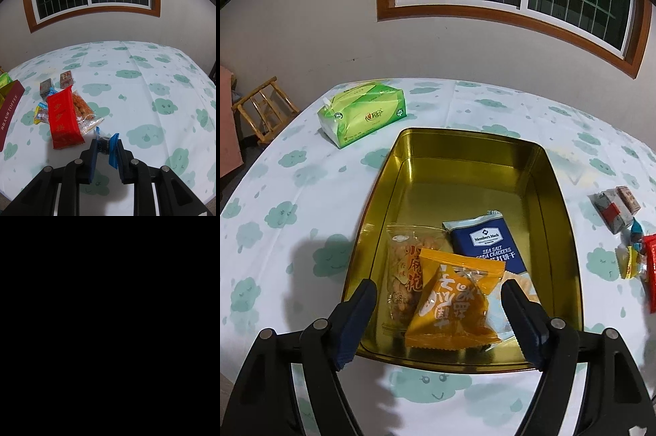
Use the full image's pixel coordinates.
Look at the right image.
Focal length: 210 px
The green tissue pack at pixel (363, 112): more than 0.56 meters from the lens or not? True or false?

False.

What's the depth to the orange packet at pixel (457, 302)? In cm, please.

Around 13 centimeters.

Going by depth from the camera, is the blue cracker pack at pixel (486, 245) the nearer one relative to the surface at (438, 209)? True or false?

True.

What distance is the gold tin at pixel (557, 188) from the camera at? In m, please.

Around 0.18 meters.

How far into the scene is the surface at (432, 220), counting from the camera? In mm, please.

Around 215 millimeters.

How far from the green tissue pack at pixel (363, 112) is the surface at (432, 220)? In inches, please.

Around 8 inches.

